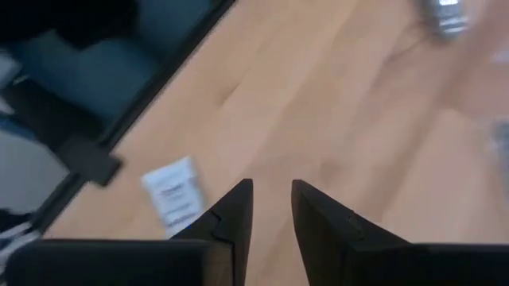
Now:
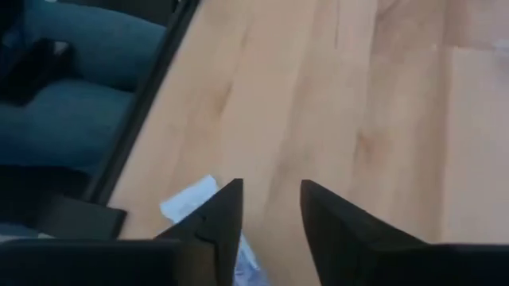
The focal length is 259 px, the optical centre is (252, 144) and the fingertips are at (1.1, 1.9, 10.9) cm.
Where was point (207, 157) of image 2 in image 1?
[195, 142]
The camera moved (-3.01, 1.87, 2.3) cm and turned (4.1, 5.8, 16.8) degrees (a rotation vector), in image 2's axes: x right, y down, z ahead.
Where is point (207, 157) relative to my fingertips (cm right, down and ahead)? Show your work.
In image 1: (195, 142)
Lens distortion: small
With the camera's turn undone = (195, 142) rotated by (-4.1, -5.8, -16.8) degrees = (172, 182)
Disparity in x = 172 − 207 = -35 px
Pixels from centre = 172 − 252 = -80 px
Depth = (focal length × move right − pixels from centre × move ahead) ÷ disparity = (259 × (-3.01) − (-80) × 2.3) ÷ (-35) = (-779.59 − (-184)) ÷ (-35) = -595.59 ÷ (-35) = 17.0 cm
Right of the camera = (x − centre x) × depth ÷ focal length = (207 − 252) × 17.0 ÷ 259 = -3.0 cm
Down from the camera = (y − centre y) × depth ÷ focal length = (157 − 144) × 17.0 ÷ 259 = 0.9 cm
Offset = (right, down, depth) − fingertips = (-3.0, 0.9, 17.0) − (1.1, 1.9, 10.9) = (-4.1, -1.0, 6.1) cm
Would the fingertips close on that exact spot? no
